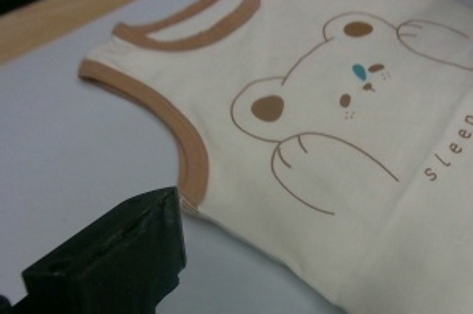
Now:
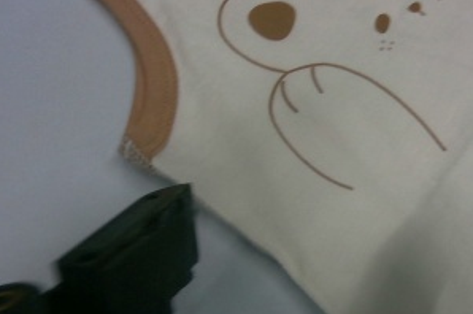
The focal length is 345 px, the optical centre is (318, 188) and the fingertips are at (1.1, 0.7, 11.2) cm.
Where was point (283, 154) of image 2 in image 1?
[283, 196]
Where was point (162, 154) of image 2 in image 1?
[203, 203]
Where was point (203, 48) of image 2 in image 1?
[223, 133]
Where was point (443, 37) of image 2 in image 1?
[390, 104]
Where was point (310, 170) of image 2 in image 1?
[303, 204]
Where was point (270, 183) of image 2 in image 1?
[277, 215]
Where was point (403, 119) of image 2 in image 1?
[366, 163]
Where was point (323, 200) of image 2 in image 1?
[314, 223]
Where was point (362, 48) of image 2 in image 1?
[332, 119]
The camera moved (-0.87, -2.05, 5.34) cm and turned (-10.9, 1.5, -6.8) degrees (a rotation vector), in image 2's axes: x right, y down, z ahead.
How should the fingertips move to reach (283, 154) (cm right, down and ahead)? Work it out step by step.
Match in image 1: (283, 196)
Lens distortion: small
Without the rotation = (283, 196) rotated by (10.9, -1.5, 6.8) degrees = (276, 125)
Shift in y = 125 − 154 = -29 px
Pixels from centre = 125 − 188 = -63 px
Depth = (focal length × move down − pixels from centre × move ahead) ÷ shift = (345 × (-2.05) − (-63) × 5.34) ÷ (-29) = (-707.25 − (-336.42)) ÷ (-29) = -370.83 ÷ (-29) = 12.8 cm
Right of the camera = (x − centre x) × depth ÷ focal length = (283 − 318) × 12.8 ÷ 345 = -1.3 cm
Down from the camera = (y − centre y) × depth ÷ focal length = (154 − 188) × 12.8 ÷ 345 = -1.3 cm
From the fingertips = (right, down, depth) − fingertips = (-1.3, -1.3, 12.8) − (1.1, 0.7, 11.2) = (-2.4, -2.0, 1.6) cm
Between the fingers? no
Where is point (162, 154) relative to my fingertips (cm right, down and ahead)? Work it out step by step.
Match in image 1: (203, 203)
Lens distortion: small
Without the rotation = (203, 203) rotated by (10.9, -1.5, 6.8) degrees = (194, 122)
Shift in x = 194 − 162 = 32 px
Pixels from centre = 194 − 318 = -124 px
Depth = (focal length × move right − pixels from centre × move ahead) ÷ shift = (345 × (-0.87) − (-124) × 5.34) ÷ 32 = (-300.15 − (-662.16)) ÷ 32 = 362.01 ÷ 32 = 11.3 cm
Right of the camera = (x − centre x) × depth ÷ focal length = (162 − 318) × 11.3 ÷ 345 = -5.1 cm
Down from the camera = (y − centre y) × depth ÷ focal length = (154 − 188) × 11.3 ÷ 345 = -1.1 cm
From the fingertips = (right, down, depth) − fingertips = (-5.1, -1.1, 11.3) − (1.1, 0.7, 11.2) = (-6.2, -1.8, 0.1) cm
Between the fingers? no
